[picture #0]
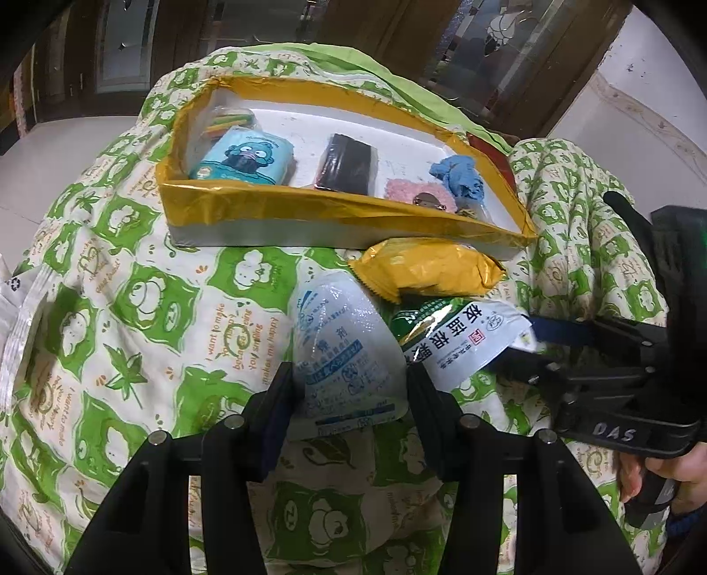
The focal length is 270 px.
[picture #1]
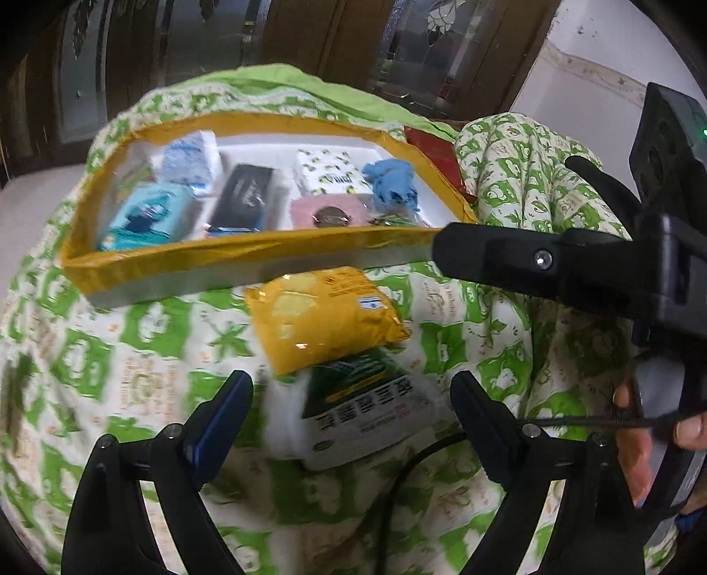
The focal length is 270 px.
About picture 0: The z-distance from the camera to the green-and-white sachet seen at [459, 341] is 13.2 cm.
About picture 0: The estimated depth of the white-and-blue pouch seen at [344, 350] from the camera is 10.3 cm.
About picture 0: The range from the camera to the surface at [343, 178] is 16.6 cm.
